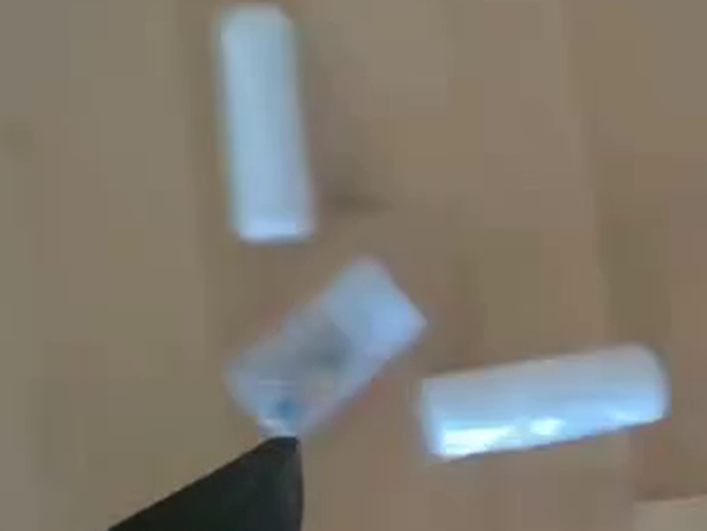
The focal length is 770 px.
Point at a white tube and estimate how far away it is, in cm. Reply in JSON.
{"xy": [543, 398], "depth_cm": 24.9}
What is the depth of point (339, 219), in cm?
27.2
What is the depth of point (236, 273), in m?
0.273
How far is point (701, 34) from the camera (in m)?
0.268
